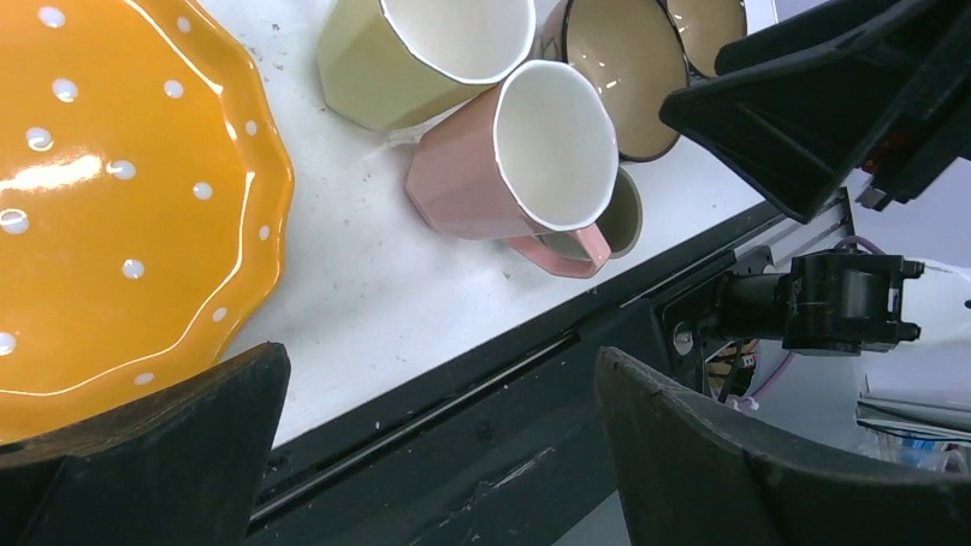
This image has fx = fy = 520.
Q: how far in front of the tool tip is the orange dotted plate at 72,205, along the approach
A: Around 72 millimetres to go.
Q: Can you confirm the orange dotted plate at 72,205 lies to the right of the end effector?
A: nope
